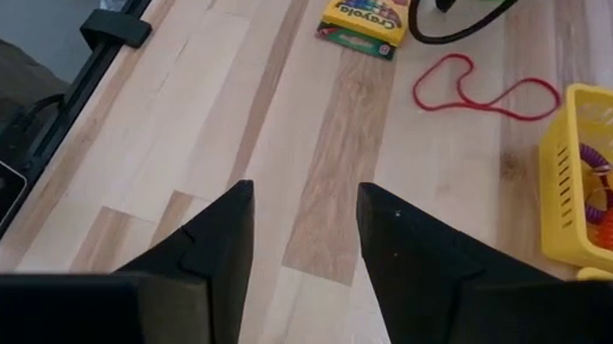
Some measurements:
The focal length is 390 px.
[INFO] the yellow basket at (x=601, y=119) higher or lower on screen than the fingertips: higher
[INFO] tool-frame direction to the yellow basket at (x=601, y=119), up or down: down
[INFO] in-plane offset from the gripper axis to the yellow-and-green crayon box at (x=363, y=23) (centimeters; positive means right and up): (7.0, 2.6)
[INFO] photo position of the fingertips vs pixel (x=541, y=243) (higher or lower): higher
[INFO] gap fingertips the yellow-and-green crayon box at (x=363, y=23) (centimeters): 26.3
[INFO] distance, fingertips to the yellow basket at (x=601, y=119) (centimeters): 26.3
